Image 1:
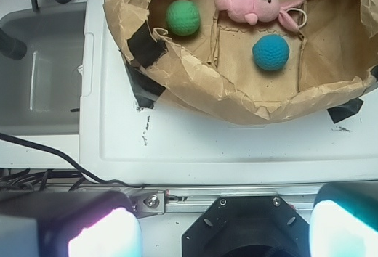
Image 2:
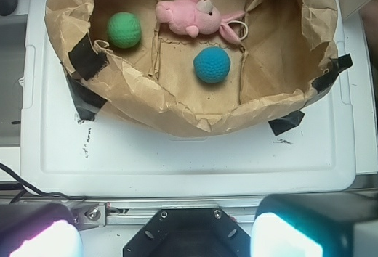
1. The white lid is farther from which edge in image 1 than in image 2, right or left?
left
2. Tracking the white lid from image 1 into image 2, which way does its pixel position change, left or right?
left
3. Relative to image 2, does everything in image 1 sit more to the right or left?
right
